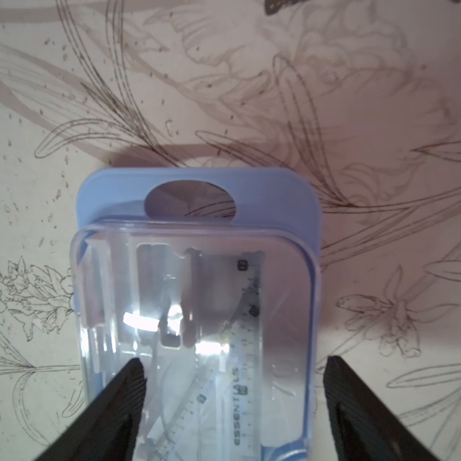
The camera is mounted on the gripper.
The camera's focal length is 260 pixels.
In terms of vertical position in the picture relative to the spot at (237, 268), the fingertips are further down.
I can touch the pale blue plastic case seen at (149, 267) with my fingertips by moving 3.4 cm left, 2.8 cm up and 2.3 cm forward.
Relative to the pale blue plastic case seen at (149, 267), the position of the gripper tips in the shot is lower.
